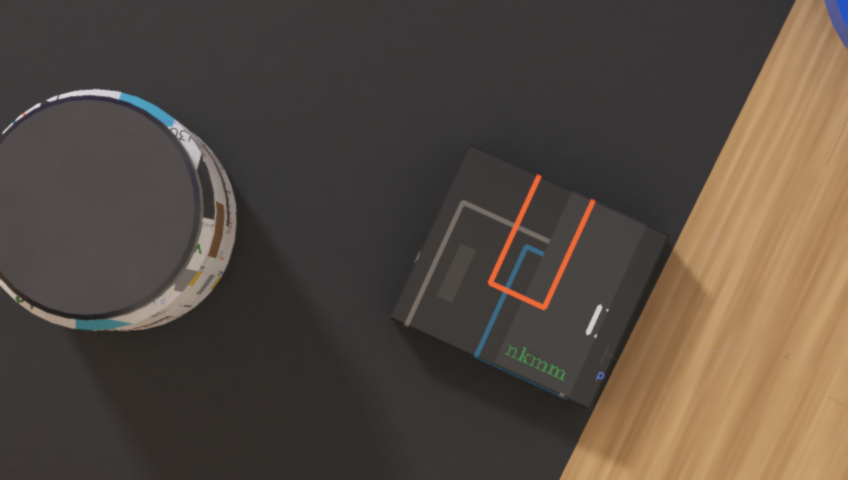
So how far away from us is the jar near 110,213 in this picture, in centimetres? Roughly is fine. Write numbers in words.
ninety-six centimetres
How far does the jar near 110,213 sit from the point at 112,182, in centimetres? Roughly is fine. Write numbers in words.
one centimetre
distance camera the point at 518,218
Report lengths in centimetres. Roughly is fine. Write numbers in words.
one hundred six centimetres
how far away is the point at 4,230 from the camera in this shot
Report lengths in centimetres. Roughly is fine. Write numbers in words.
ninety-six centimetres
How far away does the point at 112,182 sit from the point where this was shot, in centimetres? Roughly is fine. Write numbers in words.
ninety-six centimetres
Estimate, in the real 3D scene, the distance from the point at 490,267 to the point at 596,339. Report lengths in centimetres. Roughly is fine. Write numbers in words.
five centimetres
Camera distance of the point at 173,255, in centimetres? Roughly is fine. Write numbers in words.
ninety-six centimetres
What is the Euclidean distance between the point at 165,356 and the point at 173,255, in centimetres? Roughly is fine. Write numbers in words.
thirteen centimetres
